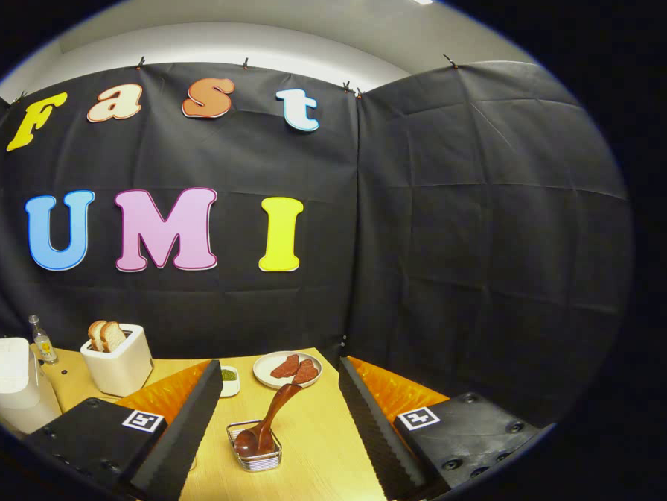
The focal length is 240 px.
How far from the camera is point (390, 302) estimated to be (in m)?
0.924

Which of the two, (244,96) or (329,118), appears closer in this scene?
(244,96)

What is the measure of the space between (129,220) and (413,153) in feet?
3.740

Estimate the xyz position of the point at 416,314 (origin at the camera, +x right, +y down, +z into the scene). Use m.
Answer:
(0.325, 0.267, 0.841)

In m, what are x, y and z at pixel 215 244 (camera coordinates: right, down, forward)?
(-0.390, -0.026, 0.727)

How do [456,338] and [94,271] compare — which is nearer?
[94,271]

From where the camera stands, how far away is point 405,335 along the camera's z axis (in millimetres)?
850

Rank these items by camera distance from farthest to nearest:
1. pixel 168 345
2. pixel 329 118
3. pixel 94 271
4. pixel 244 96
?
pixel 329 118 → pixel 244 96 → pixel 168 345 → pixel 94 271

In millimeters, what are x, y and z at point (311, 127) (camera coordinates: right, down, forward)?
(-70, -652, 981)

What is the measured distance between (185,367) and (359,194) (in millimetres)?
1048

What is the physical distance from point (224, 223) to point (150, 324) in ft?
1.593

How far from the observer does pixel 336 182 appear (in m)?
1.017

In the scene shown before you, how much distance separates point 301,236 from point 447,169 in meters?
0.667

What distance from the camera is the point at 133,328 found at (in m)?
0.449

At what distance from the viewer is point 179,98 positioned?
614mm

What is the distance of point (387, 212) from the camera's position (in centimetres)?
99.4

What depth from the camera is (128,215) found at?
0.553 m

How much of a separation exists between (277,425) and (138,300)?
24.42 inches

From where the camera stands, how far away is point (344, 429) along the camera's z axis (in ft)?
1.218

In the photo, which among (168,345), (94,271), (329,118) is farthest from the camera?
(329,118)

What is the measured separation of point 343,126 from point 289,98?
0.316 m

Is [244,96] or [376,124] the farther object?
[376,124]

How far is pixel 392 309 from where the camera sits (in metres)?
0.913
